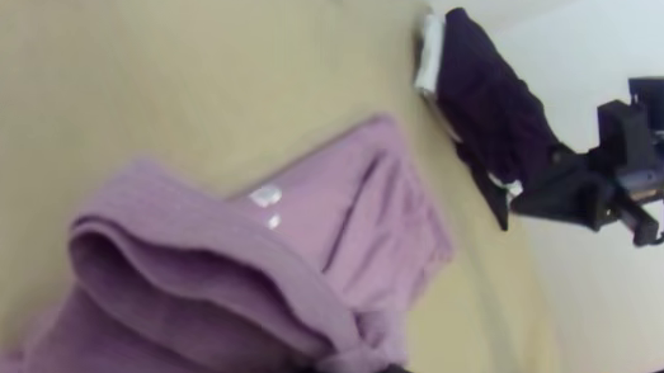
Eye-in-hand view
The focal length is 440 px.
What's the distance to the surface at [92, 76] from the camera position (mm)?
roughly 247 mm
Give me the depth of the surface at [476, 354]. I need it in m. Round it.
roughly 0.49 m
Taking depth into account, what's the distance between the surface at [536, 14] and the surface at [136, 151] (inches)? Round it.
roughly 72 in
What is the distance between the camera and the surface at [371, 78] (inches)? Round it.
roughly 19 in
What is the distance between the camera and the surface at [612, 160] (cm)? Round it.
roughly 33 cm
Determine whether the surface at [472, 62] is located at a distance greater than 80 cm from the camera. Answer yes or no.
no
